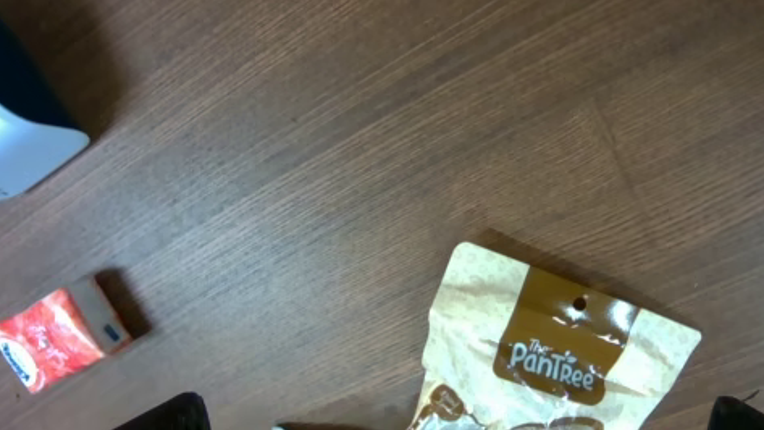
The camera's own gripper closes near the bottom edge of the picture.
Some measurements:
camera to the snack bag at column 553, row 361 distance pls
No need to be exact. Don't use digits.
twenty-nine centimetres
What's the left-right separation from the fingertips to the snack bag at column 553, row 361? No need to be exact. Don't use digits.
right: five centimetres
